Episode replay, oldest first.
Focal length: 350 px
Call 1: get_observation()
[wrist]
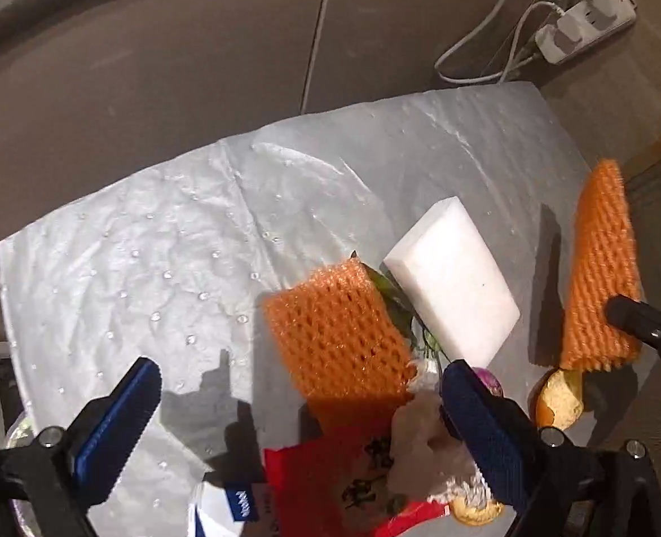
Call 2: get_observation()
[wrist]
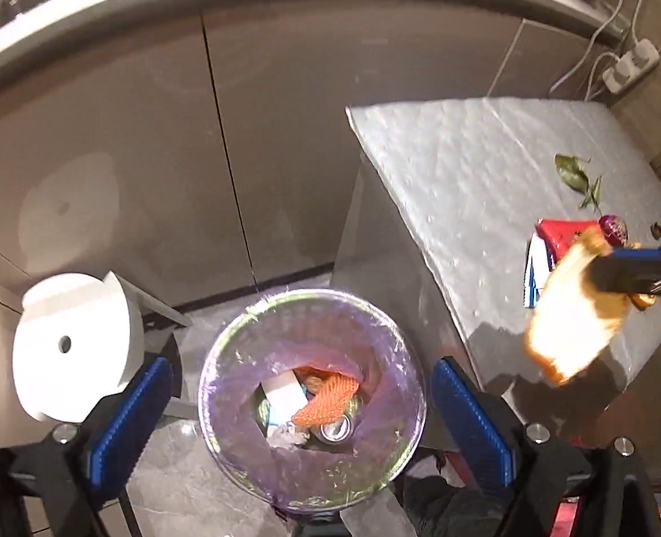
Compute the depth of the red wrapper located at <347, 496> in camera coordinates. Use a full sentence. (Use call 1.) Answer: Measured from the camera, the red wrapper located at <347, 496> is 158 millimeters away.
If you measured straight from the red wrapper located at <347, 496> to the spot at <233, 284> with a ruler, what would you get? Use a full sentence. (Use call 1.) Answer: In the real scene, the red wrapper located at <347, 496> and the spot at <233, 284> are separated by 143 millimeters, point to point.
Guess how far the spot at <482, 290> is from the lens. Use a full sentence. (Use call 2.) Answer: The distance between the camera and the spot at <482, 290> comes out to 274 millimeters.
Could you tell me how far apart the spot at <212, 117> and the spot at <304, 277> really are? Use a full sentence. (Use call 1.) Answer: A straight line from the spot at <212, 117> to the spot at <304, 277> would be 214 millimeters long.
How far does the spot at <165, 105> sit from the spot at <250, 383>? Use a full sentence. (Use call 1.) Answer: From the spot at <250, 383> to the spot at <165, 105> it is 253 millimeters.
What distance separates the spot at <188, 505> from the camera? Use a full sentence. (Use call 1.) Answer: The camera is separated from the spot at <188, 505> by 165 millimeters.
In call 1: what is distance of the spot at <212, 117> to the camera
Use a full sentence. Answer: The range from the camera to the spot at <212, 117> is 316 millimeters.
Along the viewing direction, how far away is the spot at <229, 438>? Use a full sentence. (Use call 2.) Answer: In camera coordinates, the spot at <229, 438> has a depth of 366 millimeters.
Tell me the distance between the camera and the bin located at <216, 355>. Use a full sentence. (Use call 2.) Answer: The depth at the bin located at <216, 355> is 382 millimeters.
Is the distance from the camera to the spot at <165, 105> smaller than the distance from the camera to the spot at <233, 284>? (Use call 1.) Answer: No.
